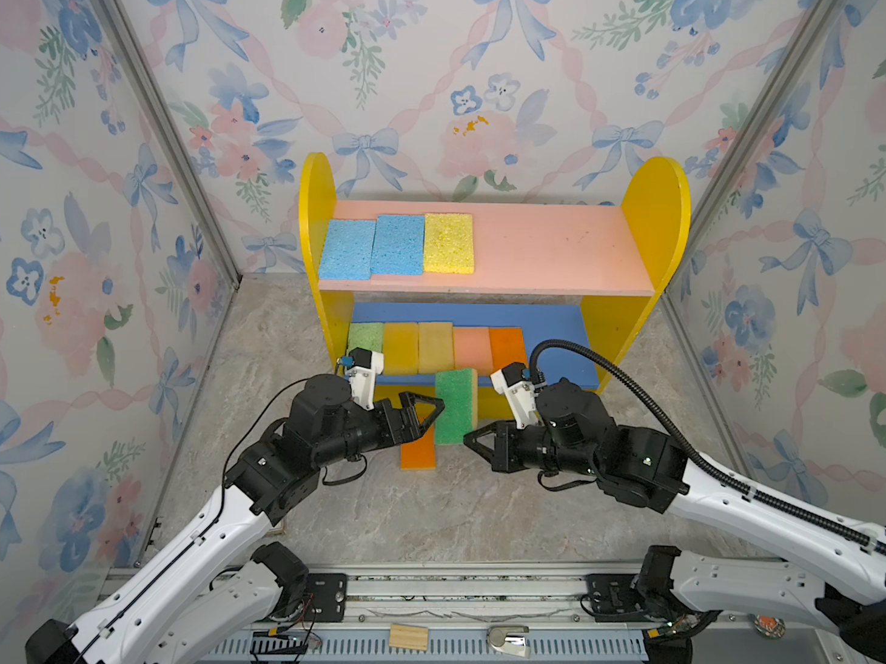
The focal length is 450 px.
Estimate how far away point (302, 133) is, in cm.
95.8
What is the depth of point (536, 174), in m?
1.038
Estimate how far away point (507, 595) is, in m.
0.770
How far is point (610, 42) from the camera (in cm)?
83.2
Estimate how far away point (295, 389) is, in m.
1.010
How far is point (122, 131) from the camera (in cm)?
81.9
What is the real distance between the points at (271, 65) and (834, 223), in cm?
105.7
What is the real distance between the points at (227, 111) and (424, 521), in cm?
89.4
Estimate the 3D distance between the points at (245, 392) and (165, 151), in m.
0.534
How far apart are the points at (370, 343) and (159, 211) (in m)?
0.515
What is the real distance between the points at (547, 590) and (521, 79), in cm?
94.2
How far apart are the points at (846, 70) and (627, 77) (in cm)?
33.3
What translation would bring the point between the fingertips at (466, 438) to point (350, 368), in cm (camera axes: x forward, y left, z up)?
-3.7, 17.0, 11.1
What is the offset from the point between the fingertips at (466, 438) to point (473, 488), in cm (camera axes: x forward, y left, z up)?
18.5, -3.1, -14.3
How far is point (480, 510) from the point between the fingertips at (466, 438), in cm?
24.0
